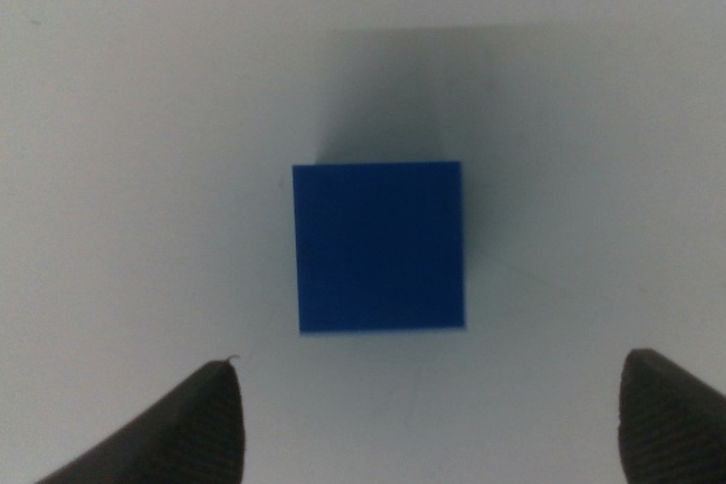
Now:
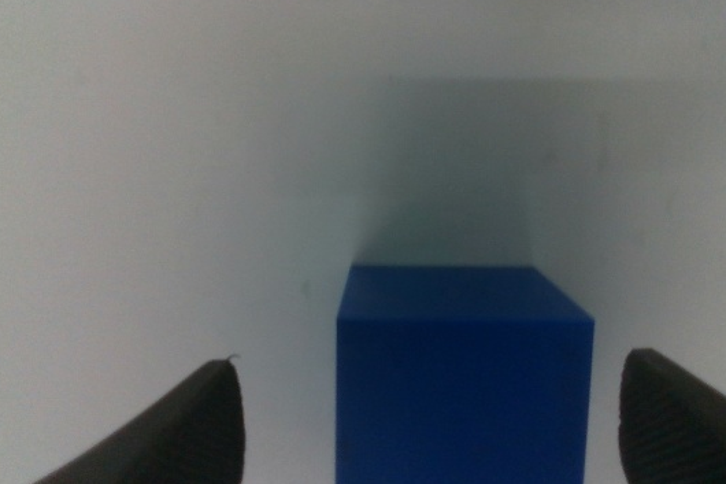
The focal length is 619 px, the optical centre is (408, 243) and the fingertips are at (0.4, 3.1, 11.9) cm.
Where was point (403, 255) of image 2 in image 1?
[349, 156]
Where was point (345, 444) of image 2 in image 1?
[299, 246]
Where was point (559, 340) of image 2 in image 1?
[440, 180]
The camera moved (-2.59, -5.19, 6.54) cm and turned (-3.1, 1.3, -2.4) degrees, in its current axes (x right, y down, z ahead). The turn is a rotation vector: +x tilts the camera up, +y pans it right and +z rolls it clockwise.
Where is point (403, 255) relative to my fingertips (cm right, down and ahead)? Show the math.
Same point in image 1: (349, 156)
Lens distortion: small
With the camera's turn undone = (349, 156) rotated by (3.1, -1.3, 2.4) degrees = (339, 119)
Disparity in y = 119 - 255 = -136 px
Pixels from centre = 119 - 243 = -124 px
Depth = (focal length * move down - pixels from centre * move ahead) / disparity = (619 * (-5.19) - (-124) * 6.54) / (-136) = (-3212.61 - (-810.96)) / (-136) = -2401.65 / (-136) = 17.7 cm
Right of the camera = (x - centre x) * depth / focal length = (403 - 408) * 17.7 / 619 = -0.1 cm
Down from the camera = (y - centre y) * depth / focal length = (255 - 243) * 17.7 / 619 = 0.3 cm
Offset = (right, down, depth) - fingertips = (-0.1, 0.3, 17.7) - (0.4, 3.1, 11.9) = (-0.5, -2.8, 5.8) cm
Is that point where the fingertips would close? no
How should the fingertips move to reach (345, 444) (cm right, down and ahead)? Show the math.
Same point in image 1: (299, 246)
Lens distortion: small
With the camera's turn undone = (299, 246) rotated by (3.1, -1.3, 2.4) degrees = (285, 208)
Disparity in y = 208 - 444 = -236 px
Pixels from centre = 208 - 243 = -35 px
Depth = (focal length * move down - pixels from centre * move ahead) / disparity = (619 * (-5.19) - (-35) * 6.54) / (-236) = (-3212.61 - (-228.9)) / (-236) = -2983.71 / (-236) = 12.6 cm
Right of the camera = (x - centre x) * depth / focal length = (345 - 408) * 12.6 / 619 = -1.3 cm
Down from the camera = (y - centre y) * depth / focal length = (444 - 243) * 12.6 / 619 = 4.1 cm
Offset = (right, down, depth) - fingertips = (-1.3, 4.1, 12.6) - (0.4, 3.1, 11.9) = (-1.7, 1.0, 0.7) cm
Is that point where the fingertips would close? maybe
